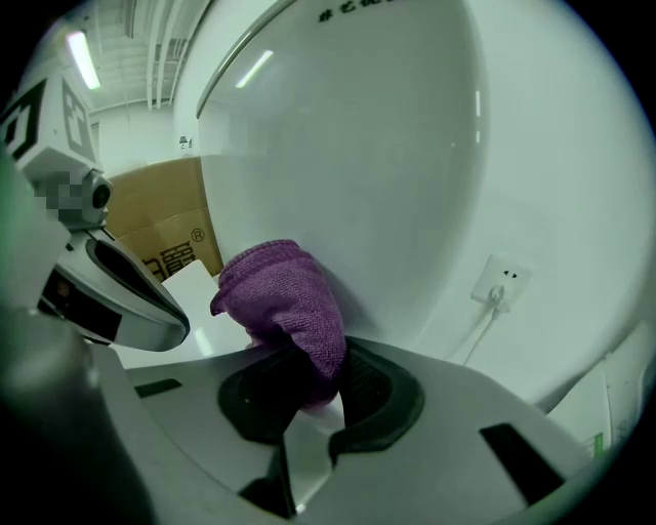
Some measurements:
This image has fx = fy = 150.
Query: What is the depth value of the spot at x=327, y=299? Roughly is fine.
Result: 96 mm.
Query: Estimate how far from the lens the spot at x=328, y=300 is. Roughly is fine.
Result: 96 mm.
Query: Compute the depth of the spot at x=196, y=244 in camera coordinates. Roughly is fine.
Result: 333 mm.
